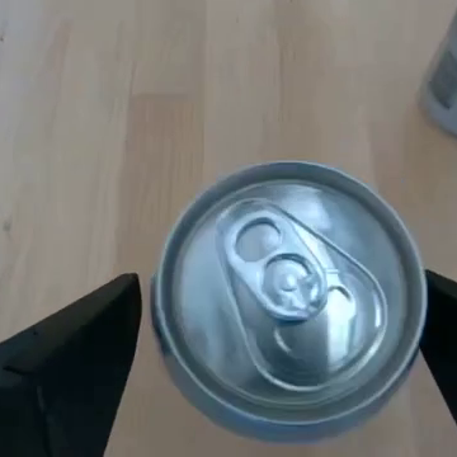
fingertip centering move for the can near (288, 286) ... Right: 0.0 inches; up: 0.5 inches.
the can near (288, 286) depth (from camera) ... 3.4 inches.
